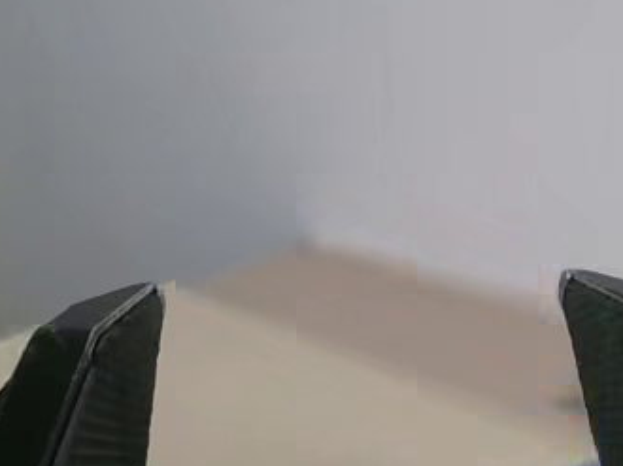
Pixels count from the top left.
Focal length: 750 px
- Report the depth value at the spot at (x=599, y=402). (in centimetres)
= 9.1
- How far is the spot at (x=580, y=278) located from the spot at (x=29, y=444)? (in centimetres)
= 7.1
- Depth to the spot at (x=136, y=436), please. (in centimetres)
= 8.3
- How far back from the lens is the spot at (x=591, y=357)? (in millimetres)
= 94
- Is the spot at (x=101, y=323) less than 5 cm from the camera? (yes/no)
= No.
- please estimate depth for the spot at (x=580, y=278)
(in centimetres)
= 9.9
